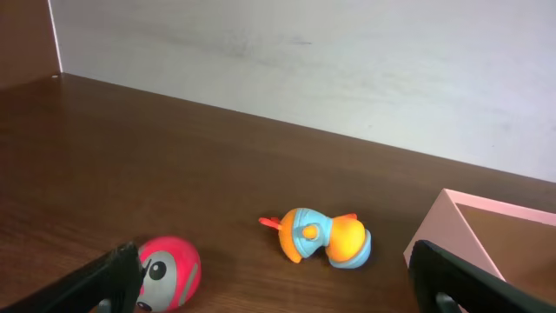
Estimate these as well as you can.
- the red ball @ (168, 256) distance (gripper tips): 6.1 inches.
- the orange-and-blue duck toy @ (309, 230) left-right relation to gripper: Right.
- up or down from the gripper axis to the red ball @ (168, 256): Down.
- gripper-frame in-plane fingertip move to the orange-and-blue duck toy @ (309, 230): Right 1.2 inches and down 4.6 inches.
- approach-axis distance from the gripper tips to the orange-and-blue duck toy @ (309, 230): 5.9 inches.
